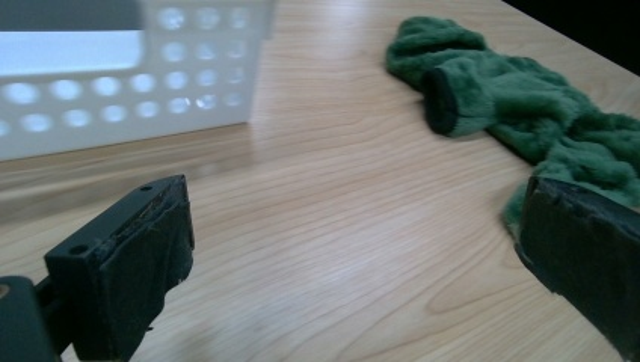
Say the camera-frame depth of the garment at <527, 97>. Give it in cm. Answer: About 25.1 centimetres.
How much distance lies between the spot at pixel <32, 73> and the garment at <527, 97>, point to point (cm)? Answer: About 30.1 centimetres.
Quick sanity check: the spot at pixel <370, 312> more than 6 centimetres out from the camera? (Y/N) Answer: Y.
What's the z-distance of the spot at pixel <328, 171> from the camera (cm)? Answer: About 19.5 centimetres.
